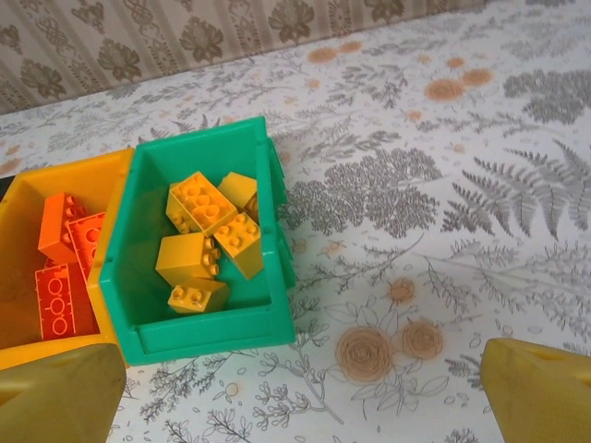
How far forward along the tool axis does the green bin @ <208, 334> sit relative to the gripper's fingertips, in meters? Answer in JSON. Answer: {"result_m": 0.119}
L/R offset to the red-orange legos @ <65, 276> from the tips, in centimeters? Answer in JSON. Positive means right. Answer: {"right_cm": -19.2}
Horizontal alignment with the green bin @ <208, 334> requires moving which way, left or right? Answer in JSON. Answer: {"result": "left"}
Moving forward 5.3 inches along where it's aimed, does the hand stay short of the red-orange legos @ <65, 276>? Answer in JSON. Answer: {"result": true}
